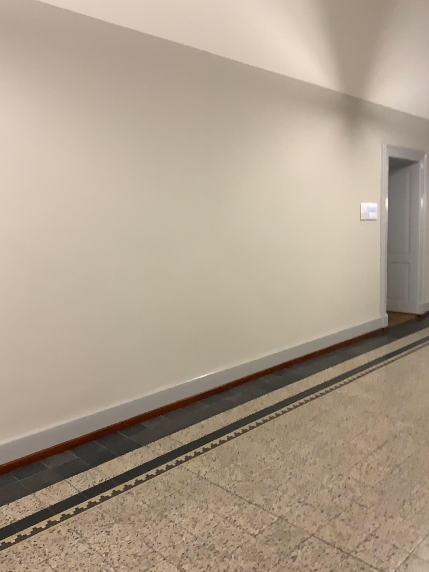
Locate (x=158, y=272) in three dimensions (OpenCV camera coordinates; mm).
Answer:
(-450, -58, 3881)

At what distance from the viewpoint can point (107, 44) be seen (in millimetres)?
3412

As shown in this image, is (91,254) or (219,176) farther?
(219,176)

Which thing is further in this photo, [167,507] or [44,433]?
[44,433]

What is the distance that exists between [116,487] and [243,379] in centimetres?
210

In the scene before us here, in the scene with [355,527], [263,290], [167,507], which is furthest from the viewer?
[263,290]

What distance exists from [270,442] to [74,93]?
278 centimetres

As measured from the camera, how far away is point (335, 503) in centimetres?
260

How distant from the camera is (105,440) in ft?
11.2

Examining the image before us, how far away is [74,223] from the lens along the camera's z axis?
332 cm

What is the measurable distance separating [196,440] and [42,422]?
107cm

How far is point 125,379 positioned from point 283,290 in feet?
6.63

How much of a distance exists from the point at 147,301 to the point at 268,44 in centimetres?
280

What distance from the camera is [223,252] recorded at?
439 cm

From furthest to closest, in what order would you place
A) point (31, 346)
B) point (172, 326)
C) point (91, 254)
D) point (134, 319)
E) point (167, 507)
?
point (172, 326)
point (134, 319)
point (91, 254)
point (31, 346)
point (167, 507)

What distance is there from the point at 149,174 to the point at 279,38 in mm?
2148

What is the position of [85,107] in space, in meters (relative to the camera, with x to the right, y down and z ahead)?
(-0.90, -1.21, 3.33)

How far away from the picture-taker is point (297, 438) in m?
3.39

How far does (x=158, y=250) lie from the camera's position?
3867 mm

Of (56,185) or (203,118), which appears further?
(203,118)

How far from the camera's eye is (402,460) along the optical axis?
3.02 metres

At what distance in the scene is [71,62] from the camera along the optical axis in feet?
10.6

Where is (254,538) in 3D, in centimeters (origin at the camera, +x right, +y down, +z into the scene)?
(20, 127, 234)
